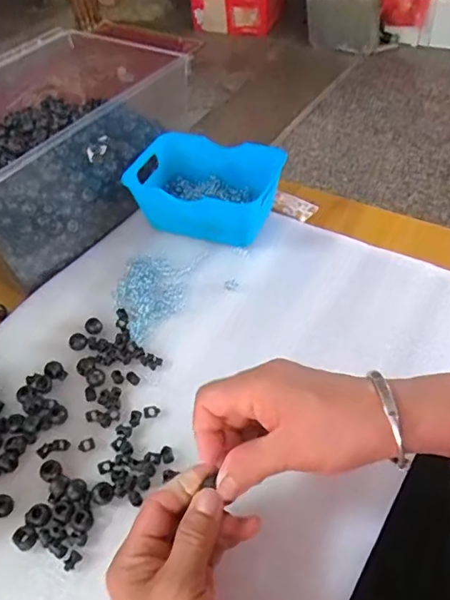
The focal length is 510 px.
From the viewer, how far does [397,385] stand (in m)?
0.28

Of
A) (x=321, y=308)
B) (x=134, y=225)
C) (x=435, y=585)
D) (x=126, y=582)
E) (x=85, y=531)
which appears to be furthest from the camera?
(x=134, y=225)

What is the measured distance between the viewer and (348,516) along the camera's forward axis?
0.35m

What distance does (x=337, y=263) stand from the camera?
0.51 metres

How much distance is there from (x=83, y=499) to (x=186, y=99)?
1755mm

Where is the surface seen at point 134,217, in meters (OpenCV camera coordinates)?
(-0.105, -0.095, 0.596)

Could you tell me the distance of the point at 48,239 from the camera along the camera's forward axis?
20.17 inches

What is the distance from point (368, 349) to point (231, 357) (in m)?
0.12

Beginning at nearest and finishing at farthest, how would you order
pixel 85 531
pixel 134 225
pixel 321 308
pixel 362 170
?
1. pixel 85 531
2. pixel 321 308
3. pixel 134 225
4. pixel 362 170

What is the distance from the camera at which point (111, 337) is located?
46.5cm

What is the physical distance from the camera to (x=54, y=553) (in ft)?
1.12

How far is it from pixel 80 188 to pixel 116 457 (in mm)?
276

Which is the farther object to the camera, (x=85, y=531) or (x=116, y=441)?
(x=116, y=441)

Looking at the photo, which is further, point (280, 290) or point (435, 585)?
point (280, 290)

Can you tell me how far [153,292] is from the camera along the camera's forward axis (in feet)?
1.64

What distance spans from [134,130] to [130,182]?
11.0 cm

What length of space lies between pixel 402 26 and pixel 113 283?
201.2 centimetres

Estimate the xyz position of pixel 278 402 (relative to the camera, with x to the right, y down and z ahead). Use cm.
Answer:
(2.9, 5.6, 28.3)

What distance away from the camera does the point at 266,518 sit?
353 millimetres

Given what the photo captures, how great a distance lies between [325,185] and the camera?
145.6 centimetres

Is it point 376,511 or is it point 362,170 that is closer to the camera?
point 376,511

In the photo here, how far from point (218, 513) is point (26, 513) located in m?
0.15

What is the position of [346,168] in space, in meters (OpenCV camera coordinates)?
(0.357, -0.385, 1.510)
